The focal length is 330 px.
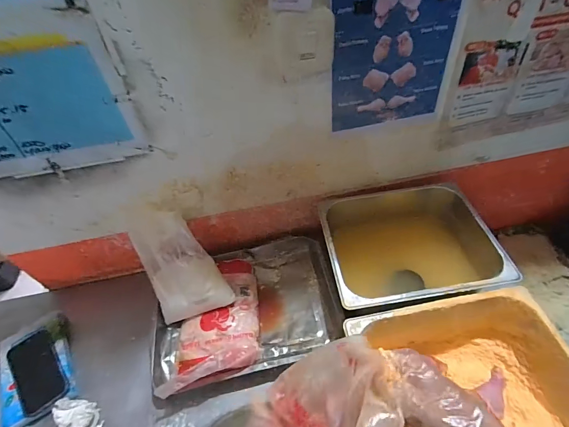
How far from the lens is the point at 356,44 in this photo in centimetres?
51.2

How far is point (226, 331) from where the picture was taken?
661mm

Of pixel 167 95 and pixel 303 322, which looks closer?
pixel 167 95

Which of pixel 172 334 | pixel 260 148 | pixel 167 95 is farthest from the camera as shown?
pixel 172 334

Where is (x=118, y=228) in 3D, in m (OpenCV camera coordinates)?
(-0.318, 0.029, 0.649)

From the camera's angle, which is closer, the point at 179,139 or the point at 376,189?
the point at 179,139

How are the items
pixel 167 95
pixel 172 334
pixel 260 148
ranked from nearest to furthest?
pixel 167 95, pixel 260 148, pixel 172 334

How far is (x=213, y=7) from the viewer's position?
457 mm

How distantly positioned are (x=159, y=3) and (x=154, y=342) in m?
0.58

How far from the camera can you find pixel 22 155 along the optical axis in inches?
21.43

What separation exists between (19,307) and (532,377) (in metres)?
0.99

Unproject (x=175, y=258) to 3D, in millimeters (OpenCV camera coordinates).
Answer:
(-208, 87, 644)

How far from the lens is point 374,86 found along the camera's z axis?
56.8 centimetres

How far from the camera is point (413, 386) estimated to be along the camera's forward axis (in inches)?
13.60

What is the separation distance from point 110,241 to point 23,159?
23.7cm

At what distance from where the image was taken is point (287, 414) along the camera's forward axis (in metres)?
0.43

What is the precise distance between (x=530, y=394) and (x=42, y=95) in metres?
0.90

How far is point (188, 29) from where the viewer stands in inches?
18.59

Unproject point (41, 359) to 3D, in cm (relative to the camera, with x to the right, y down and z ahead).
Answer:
(-46.7, 28.2, 65.6)

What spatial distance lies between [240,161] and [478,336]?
0.56 metres

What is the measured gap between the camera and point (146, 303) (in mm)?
690

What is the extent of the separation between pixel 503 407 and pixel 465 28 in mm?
622
